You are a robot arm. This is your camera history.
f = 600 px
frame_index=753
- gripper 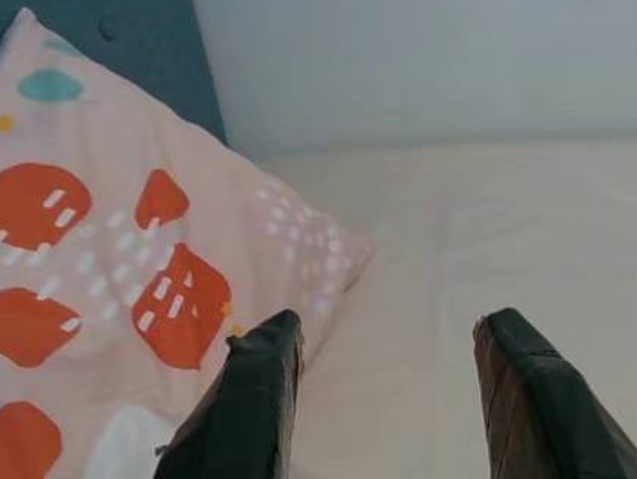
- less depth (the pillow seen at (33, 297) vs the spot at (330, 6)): the pillow seen at (33, 297)
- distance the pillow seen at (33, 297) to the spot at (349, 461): 0.223 meters
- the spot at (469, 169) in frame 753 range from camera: 0.795 meters
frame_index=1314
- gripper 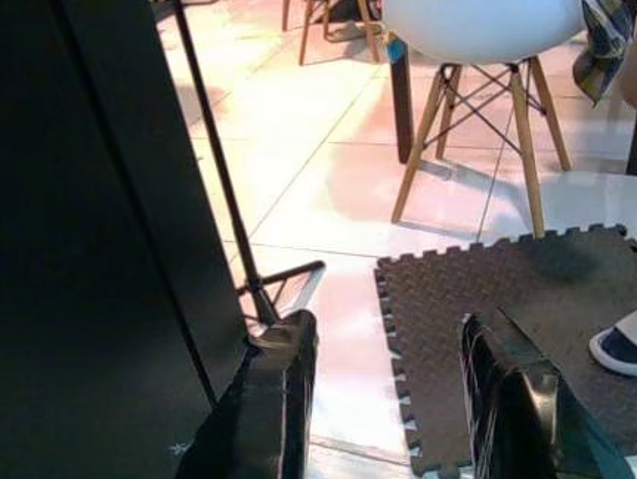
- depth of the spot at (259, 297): 1.107 meters
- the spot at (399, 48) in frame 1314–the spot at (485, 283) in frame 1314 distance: 0.553 meters
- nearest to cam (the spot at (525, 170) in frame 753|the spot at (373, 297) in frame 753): the spot at (373, 297) in frame 753
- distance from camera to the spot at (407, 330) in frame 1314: 1.098 meters
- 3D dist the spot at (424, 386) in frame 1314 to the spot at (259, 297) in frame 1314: 0.337 meters
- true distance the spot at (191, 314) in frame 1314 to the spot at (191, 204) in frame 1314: 0.160 meters
